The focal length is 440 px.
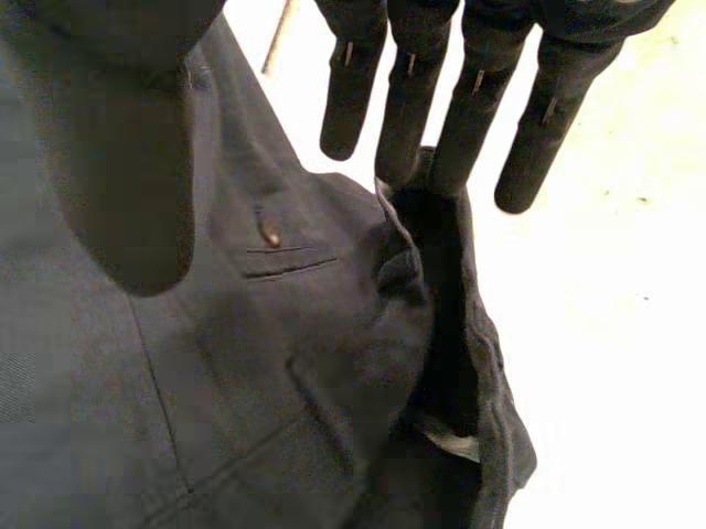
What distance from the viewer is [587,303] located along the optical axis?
1.837 ft

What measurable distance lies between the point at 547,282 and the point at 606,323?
0.09m

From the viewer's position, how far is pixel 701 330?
487 mm

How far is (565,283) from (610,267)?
0.06 meters

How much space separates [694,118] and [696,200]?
0.290 ft

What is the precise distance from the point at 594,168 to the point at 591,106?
0.247 ft

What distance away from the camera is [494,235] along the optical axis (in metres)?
0.63

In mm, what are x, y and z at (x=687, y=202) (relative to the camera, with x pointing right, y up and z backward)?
(378, 66, -481)

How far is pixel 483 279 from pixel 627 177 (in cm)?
22.4

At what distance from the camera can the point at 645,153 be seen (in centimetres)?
50.0

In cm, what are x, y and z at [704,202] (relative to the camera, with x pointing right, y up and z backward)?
(38.9, 6.4, -47.1)

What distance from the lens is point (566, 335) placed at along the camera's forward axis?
57.3 cm

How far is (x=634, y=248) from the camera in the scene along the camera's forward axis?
0.52 metres

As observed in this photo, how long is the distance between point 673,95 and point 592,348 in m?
0.31

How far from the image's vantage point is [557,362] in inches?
22.65

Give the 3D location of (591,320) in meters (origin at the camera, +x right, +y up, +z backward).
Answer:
(0.313, -0.077, -0.557)

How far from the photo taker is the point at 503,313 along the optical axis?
62.2cm

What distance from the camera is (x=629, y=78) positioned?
502 mm
